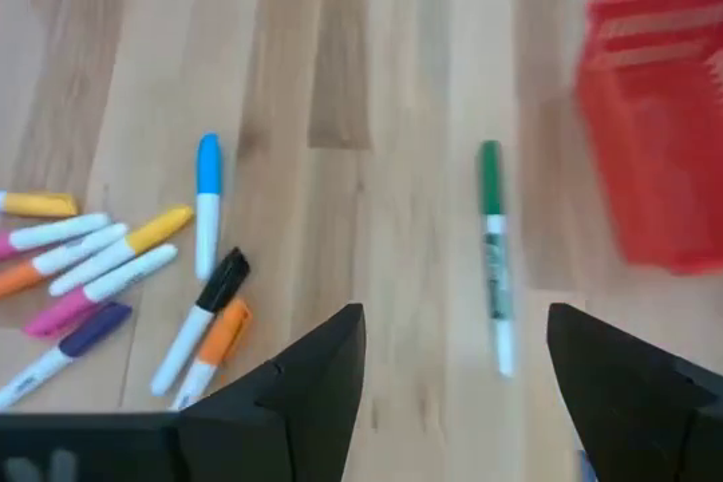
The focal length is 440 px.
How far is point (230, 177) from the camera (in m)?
0.264
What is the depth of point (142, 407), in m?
0.232
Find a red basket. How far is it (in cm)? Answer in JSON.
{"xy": [706, 106], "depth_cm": 27.7}
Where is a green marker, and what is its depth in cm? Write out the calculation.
Location: (489, 154)
Opposite edges: (488, 141), (505, 374)
Size in the image = √((505 - 488)² + (374 - 141)²) = 234 px
Physical size ≈ 13.9 cm
Distance from the camera = focal length × physical size / size in the image = 440 × 13.9 / 234 = 26.1 cm
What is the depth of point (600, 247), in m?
0.259
